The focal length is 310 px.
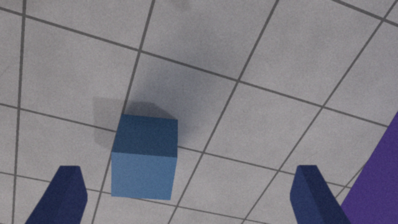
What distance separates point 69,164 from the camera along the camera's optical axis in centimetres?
19.2

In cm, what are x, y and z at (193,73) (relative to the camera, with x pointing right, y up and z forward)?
(-0.3, 2.0, 16.1)

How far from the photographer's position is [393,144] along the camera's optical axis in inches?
7.71

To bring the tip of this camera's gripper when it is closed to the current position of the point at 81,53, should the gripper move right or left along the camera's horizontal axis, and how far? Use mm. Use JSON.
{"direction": "left", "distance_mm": 54}

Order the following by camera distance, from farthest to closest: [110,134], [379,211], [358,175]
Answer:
[379,211] > [358,175] > [110,134]

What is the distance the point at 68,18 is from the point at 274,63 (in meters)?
0.10

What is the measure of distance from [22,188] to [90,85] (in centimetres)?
9.5

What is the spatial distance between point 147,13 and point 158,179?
0.265 ft

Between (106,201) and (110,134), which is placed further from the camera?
(106,201)

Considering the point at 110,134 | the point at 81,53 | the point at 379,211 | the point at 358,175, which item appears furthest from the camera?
the point at 379,211

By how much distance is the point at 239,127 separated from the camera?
183 mm

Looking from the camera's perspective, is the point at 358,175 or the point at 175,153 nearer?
the point at 175,153

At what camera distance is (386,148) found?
0.20m

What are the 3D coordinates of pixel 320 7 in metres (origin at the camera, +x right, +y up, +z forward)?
(0.056, 0.049, 0.145)

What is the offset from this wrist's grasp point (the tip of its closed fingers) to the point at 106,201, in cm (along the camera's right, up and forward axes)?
(-6.0, -4.1, 12.2)

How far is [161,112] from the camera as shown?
0.17m

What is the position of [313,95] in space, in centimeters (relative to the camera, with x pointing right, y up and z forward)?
(6.3, 0.9, 17.2)

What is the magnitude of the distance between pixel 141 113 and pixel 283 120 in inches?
3.22

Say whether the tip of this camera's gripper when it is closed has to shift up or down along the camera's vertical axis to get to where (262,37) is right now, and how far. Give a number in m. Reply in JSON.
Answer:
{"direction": "up", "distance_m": 0.056}

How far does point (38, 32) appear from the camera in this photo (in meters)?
0.14

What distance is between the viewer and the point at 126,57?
6.05 inches

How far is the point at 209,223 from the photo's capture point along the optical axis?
233mm

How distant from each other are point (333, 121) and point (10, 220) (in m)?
0.23

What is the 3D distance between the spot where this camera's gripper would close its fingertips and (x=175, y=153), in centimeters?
6.3

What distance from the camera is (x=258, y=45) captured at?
0.505ft

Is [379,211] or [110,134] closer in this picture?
[110,134]

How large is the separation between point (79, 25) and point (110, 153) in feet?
0.26
